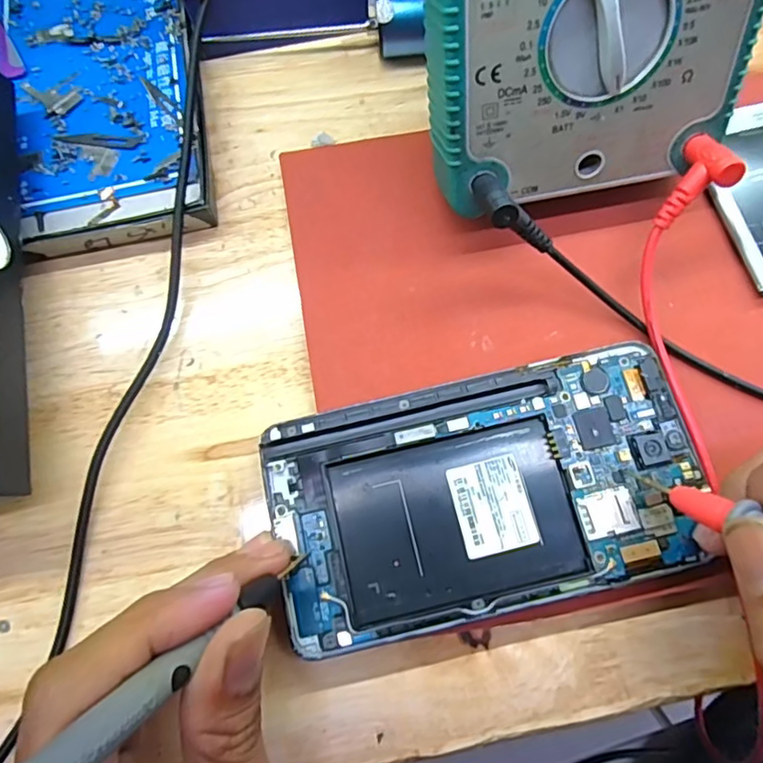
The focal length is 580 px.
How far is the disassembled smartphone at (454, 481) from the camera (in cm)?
20.2
